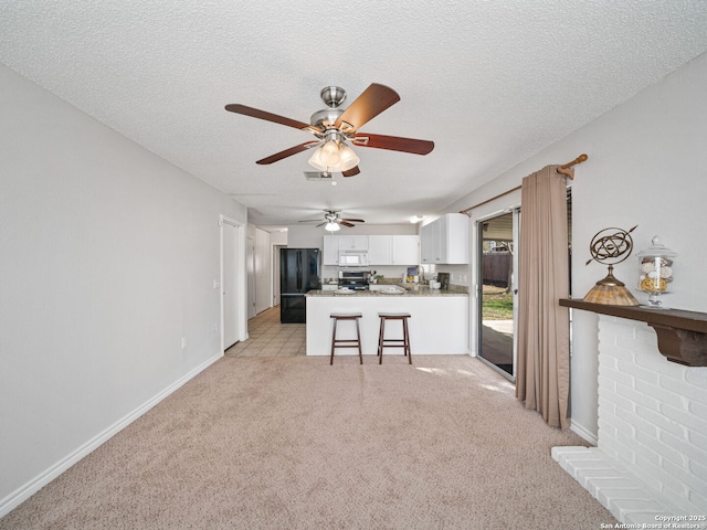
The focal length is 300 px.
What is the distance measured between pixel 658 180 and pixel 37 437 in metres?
3.84

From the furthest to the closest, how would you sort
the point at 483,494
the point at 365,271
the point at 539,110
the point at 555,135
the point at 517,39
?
the point at 365,271 → the point at 555,135 → the point at 539,110 → the point at 483,494 → the point at 517,39

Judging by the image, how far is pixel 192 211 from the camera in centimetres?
339

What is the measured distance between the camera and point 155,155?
9.08 feet

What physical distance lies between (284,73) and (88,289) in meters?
1.94

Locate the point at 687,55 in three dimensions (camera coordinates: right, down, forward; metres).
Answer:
(1.66, -1.04, 1.47)

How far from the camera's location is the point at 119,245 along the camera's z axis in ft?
7.60

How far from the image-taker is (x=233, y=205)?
14.9ft

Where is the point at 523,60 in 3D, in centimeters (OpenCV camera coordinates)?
(87, -105, 151)

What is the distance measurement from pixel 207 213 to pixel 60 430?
99.4 inches

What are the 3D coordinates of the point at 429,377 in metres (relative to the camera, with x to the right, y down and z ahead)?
(0.88, 1.30, 3.44)

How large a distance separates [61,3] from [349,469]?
2703 millimetres

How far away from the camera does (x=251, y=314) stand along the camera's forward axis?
7.12 m

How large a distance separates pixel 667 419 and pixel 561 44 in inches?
78.9

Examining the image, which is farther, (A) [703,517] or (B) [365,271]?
(B) [365,271]

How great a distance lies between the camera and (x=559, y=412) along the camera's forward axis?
230 centimetres

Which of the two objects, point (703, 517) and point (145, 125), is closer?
point (703, 517)

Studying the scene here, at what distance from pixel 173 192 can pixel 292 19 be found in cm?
240

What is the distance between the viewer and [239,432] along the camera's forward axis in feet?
7.52

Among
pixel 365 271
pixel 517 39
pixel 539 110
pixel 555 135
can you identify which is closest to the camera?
pixel 517 39

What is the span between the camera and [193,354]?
3441mm

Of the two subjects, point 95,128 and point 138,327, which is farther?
point 138,327

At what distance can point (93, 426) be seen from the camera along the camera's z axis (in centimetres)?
208
